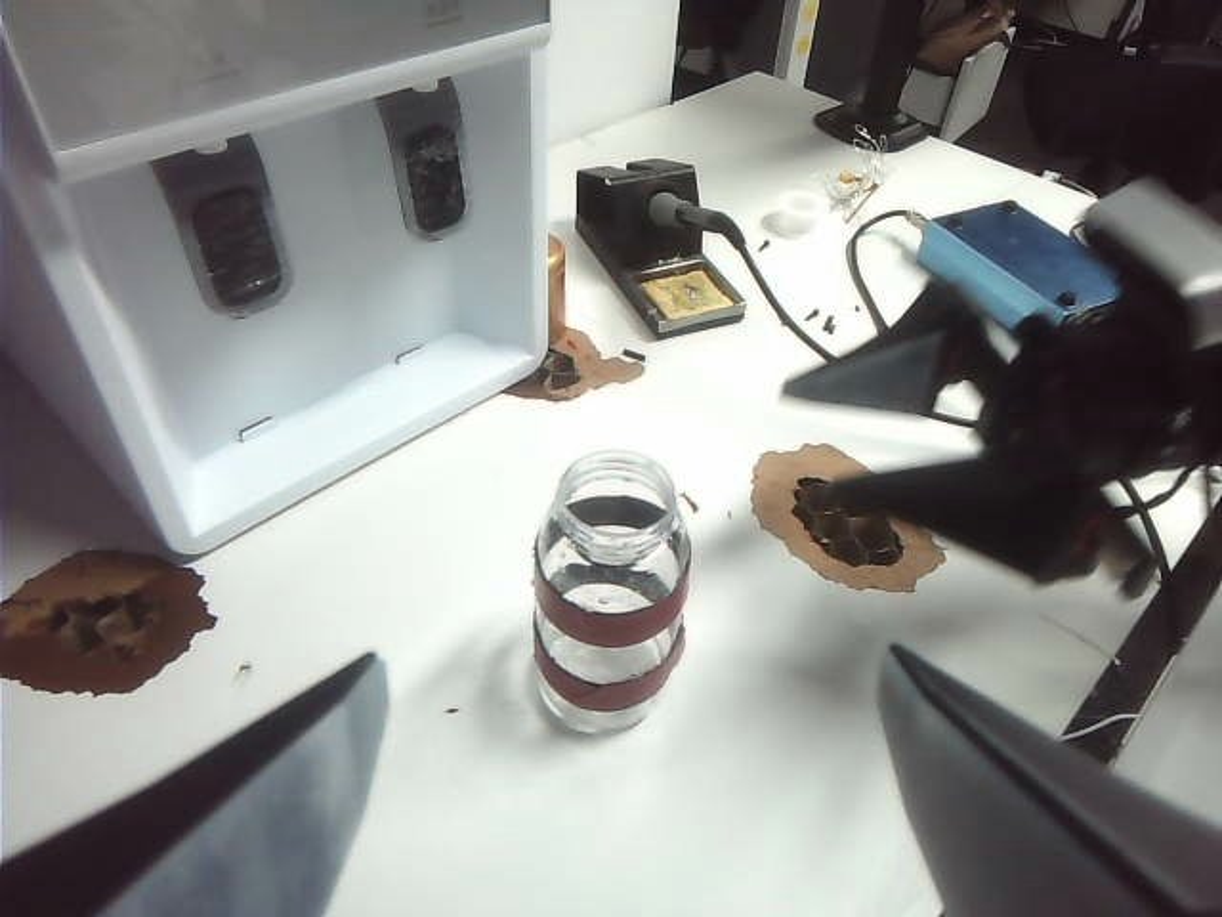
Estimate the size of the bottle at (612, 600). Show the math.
Physical span ≈ 12.5 cm
Edges: (612, 451), (612, 730)
Apparent span = 730 - 451 = 279 px
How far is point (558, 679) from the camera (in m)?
0.367
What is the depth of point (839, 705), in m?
0.412
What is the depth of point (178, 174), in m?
0.342
